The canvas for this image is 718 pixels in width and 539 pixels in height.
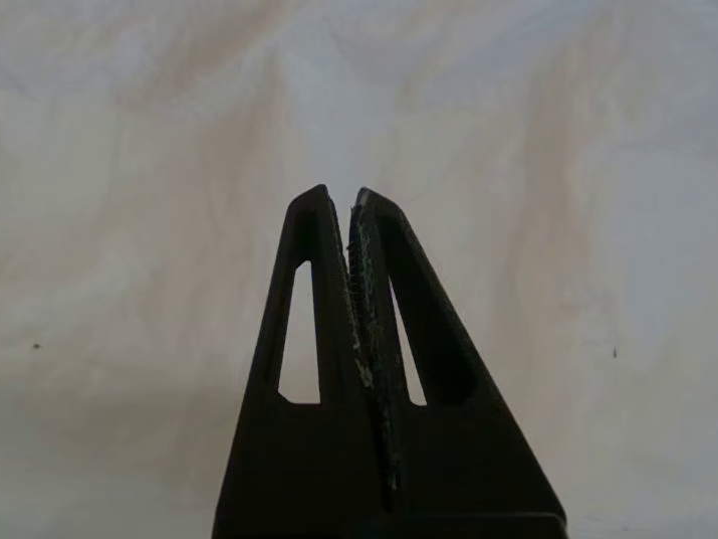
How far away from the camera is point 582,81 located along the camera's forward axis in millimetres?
344

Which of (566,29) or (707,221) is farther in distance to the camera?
(566,29)

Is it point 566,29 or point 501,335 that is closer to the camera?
point 501,335

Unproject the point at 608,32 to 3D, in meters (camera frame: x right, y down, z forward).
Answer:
(0.136, -0.131, 0.365)

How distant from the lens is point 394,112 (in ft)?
1.066

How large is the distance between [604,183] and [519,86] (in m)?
0.068

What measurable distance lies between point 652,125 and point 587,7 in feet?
0.300

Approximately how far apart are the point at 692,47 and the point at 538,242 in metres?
0.154

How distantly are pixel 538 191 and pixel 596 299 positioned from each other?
5.5cm

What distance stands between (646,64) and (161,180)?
0.847 ft

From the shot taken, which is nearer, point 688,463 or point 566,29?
point 688,463

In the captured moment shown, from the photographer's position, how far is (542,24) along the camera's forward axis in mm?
368

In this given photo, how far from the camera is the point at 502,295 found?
0.977 feet

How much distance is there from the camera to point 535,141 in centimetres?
32.3

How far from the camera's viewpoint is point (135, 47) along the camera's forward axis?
287mm

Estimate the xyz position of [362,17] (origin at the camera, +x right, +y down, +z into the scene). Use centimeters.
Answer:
(0.1, -12.5, 31.9)

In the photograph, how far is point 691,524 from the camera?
29.0 centimetres

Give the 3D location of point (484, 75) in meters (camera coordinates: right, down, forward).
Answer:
(0.065, -0.101, 0.343)

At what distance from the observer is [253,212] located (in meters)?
0.294

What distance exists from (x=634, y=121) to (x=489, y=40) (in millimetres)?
87

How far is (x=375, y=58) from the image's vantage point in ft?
1.090
